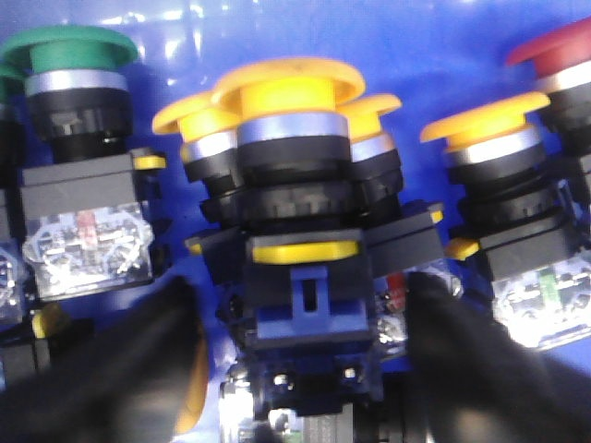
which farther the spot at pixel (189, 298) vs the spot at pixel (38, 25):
the spot at pixel (38, 25)
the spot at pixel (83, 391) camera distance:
6.5 centimetres
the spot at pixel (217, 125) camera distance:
13.2 centimetres
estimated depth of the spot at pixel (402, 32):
16.4 centimetres
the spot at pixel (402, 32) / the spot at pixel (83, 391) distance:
14.9 centimetres
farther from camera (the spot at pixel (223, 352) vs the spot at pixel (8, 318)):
the spot at pixel (223, 352)
